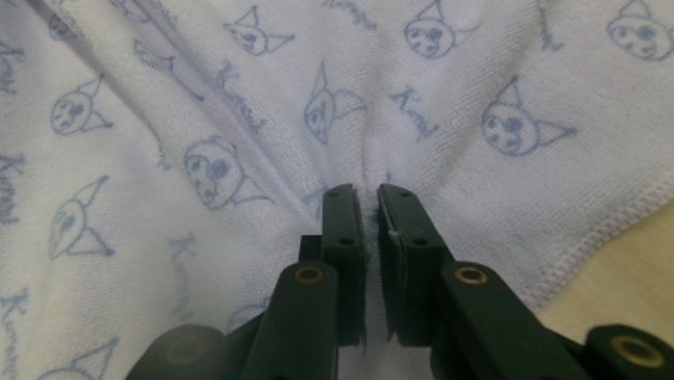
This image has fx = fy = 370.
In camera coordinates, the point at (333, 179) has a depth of 0.115 m.
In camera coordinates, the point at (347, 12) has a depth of 0.151 m.
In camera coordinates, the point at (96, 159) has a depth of 0.126 m.
